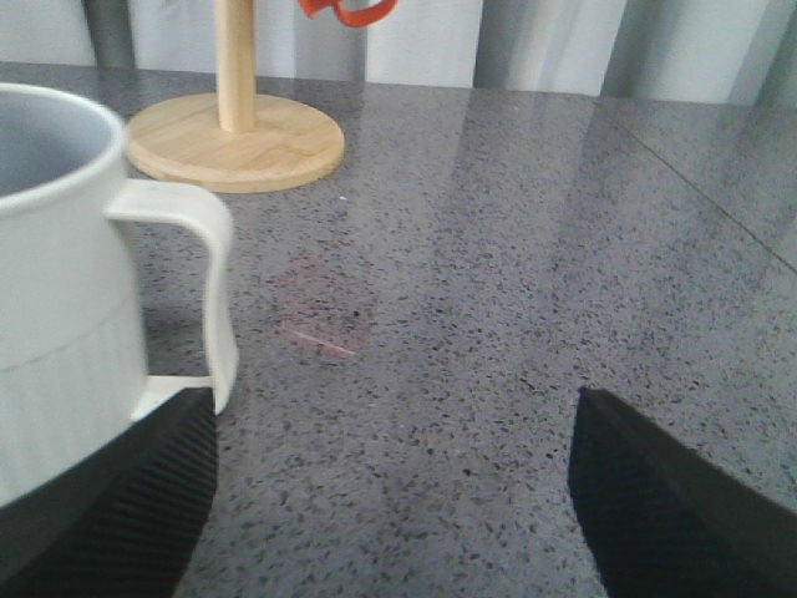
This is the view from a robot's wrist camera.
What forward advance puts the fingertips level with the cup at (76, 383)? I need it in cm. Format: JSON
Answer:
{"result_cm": 4.1}
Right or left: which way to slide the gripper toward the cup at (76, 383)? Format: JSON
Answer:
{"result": "left"}
